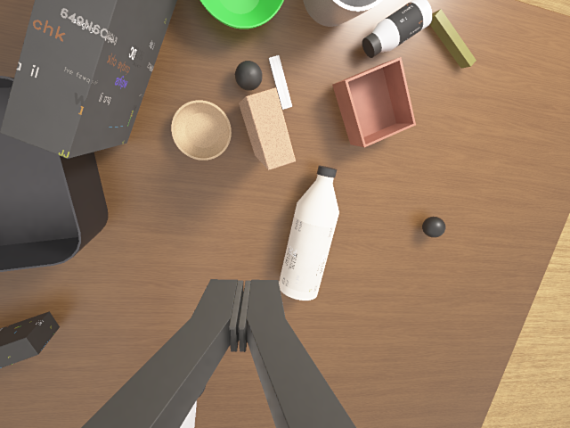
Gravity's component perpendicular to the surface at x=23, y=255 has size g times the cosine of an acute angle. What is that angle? approx. 90 degrees
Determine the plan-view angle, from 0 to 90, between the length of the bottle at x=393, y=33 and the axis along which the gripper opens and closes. approx. 34 degrees
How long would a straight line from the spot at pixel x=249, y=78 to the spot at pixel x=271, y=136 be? approx. 13.4 cm
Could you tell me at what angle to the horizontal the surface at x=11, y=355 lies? approx. 0 degrees
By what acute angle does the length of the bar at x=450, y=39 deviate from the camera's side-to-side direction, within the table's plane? approx. 42 degrees
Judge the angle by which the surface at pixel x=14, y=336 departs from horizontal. approx. 90 degrees
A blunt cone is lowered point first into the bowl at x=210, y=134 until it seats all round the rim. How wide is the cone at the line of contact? approx. 7.8 cm
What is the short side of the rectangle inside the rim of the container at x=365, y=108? approx. 8.2 cm
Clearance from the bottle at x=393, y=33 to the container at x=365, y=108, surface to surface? approx. 1.3 cm
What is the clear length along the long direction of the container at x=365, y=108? approx. 9.4 cm
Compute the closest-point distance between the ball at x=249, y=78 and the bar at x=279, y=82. approx. 2.0 cm
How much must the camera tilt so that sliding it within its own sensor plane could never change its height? approx. 21 degrees
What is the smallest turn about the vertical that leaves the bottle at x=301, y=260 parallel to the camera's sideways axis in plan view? approx. 78 degrees
